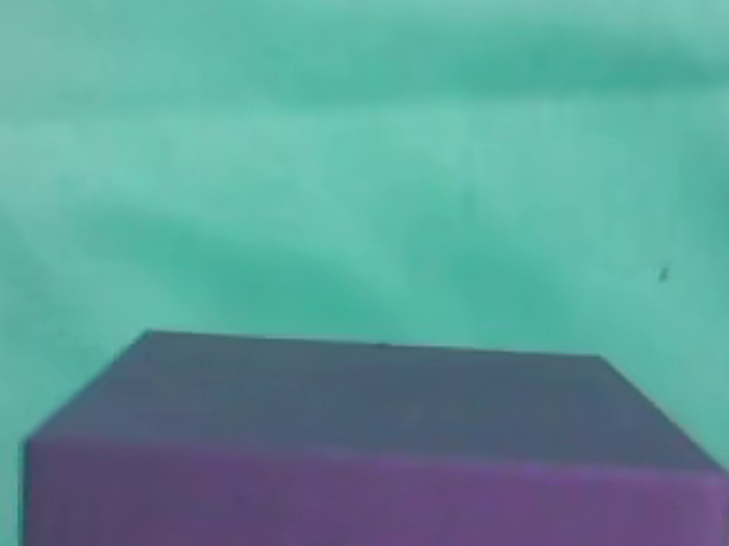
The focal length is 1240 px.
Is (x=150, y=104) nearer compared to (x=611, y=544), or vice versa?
(x=611, y=544)

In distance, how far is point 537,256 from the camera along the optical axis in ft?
0.67

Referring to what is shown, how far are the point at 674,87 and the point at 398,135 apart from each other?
4.5 centimetres

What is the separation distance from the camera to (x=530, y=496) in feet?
0.32

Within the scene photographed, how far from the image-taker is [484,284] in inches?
8.03

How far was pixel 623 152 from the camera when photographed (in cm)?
20.2

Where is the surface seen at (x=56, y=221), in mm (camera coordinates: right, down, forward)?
(-50, -8, 203)

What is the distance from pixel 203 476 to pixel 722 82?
0.439 ft

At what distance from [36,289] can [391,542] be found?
122mm

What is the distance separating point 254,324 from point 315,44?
4.7 cm

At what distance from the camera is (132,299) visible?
0.20m

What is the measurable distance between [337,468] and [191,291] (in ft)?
0.36

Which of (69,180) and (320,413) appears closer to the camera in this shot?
(320,413)

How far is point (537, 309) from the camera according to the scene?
0.671 feet

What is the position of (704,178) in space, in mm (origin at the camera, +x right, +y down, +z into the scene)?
(55, -15, 202)

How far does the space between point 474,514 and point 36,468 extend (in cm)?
3.4

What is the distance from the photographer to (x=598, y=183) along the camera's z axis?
202 millimetres

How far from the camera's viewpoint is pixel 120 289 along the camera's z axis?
204mm

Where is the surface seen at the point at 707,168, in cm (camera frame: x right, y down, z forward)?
(5.5, -1.7, 20.2)

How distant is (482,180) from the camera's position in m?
0.20

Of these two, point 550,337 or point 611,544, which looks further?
point 550,337
